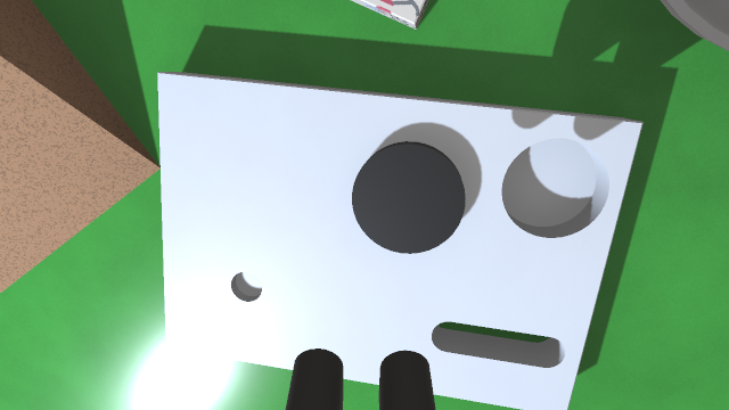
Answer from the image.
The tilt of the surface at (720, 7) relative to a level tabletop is 47 deg.
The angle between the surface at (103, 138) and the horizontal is 33 deg.
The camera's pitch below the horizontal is 73 deg.
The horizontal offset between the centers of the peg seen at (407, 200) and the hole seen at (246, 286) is 7.6 cm.
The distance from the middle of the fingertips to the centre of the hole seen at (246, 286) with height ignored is 5.8 cm.
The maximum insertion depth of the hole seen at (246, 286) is 0.5 cm.
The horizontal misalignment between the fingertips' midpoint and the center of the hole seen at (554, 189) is 6.8 cm.
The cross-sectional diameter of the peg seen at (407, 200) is 4.0 cm.
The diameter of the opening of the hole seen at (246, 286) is 1.3 cm.
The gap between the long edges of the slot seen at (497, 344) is 1.4 cm.
